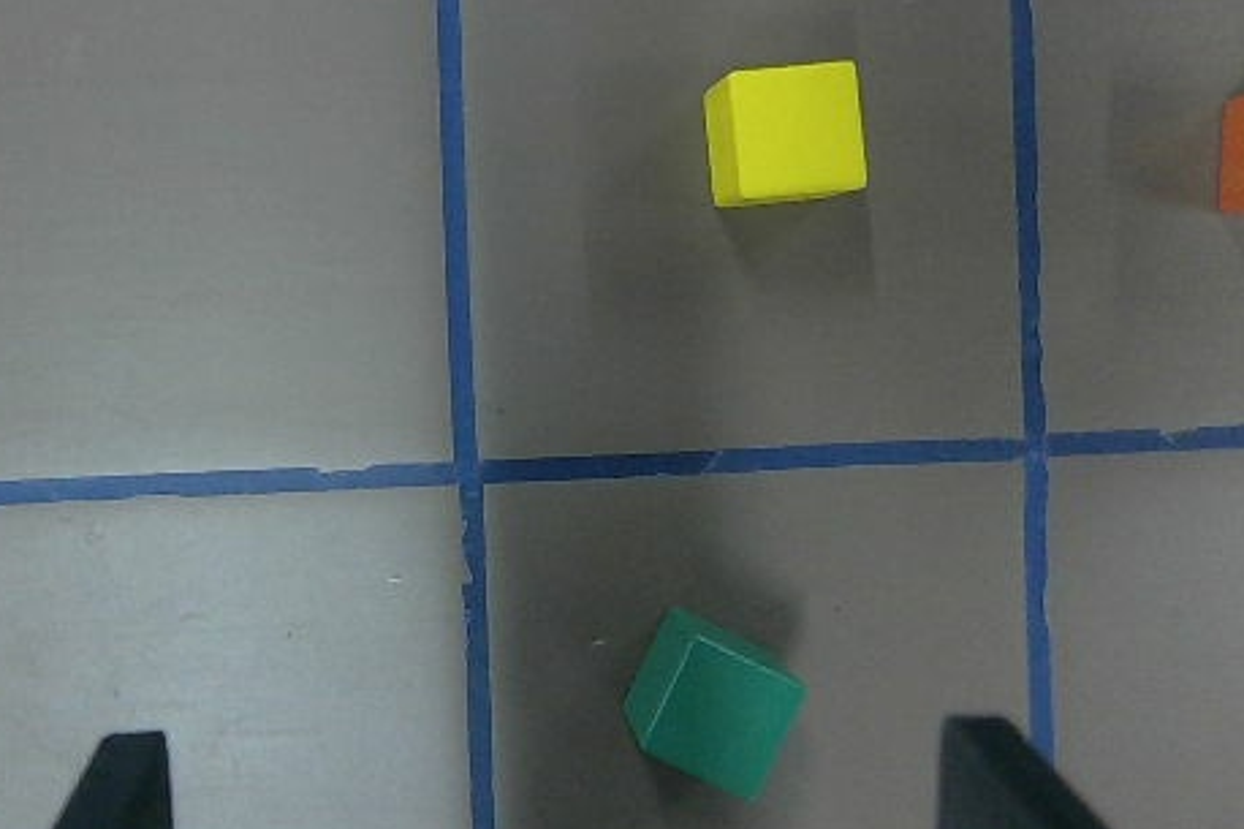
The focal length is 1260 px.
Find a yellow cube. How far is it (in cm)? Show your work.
Location: (786, 120)
Endpoints: (710, 141), (861, 126)
Apparent span = √((861 - 710)² + (141 - 126)²) = 152 px
Actual span ≈ 5.8 cm
Distance from the camera = focal length · actual span / apparent span = 1260 · 5.8 / 152 = 48.1 cm
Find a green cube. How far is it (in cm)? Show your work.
Location: (715, 705)
Endpoints: (642, 671), (782, 736)
Apparent span = √((782 - 642)² + (736 - 671)²) = 154 px
Actual span ≈ 5.8 cm
Distance from the camera = focal length · actual span / apparent span = 1260 · 5.8 / 154 = 47.5 cm
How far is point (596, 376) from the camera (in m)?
0.53
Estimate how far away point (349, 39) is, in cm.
52.9
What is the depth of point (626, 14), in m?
0.53
